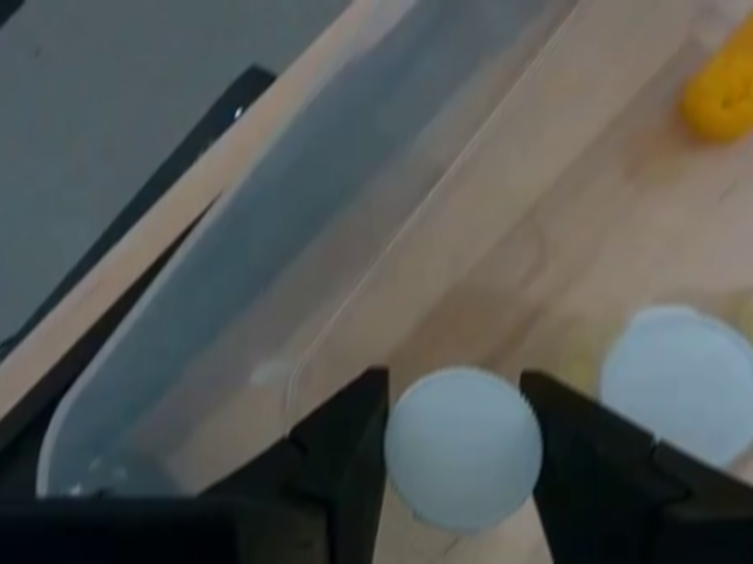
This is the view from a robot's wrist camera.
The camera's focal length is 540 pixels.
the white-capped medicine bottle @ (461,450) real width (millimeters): 26
